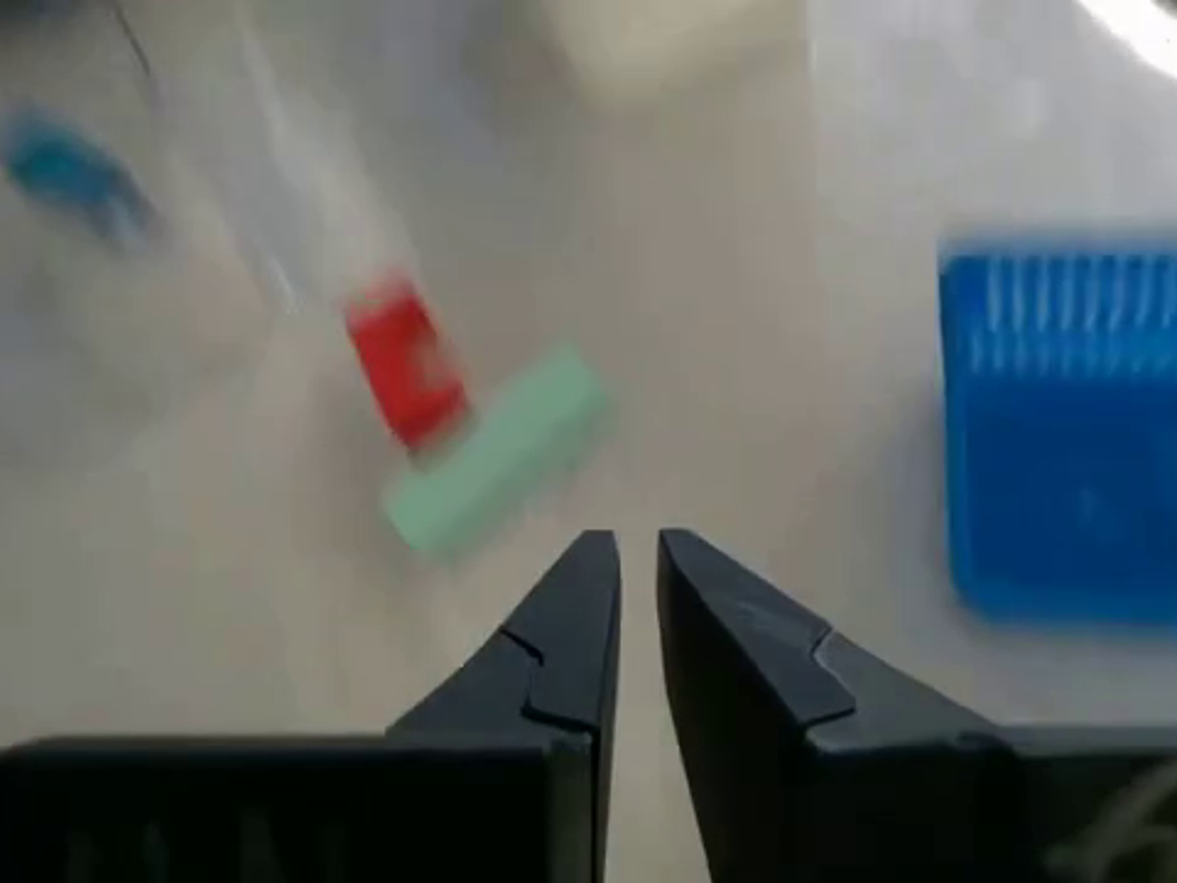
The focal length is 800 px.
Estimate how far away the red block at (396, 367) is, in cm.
31.4
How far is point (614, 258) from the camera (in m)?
0.327
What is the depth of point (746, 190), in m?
0.330
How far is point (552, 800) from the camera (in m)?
0.038
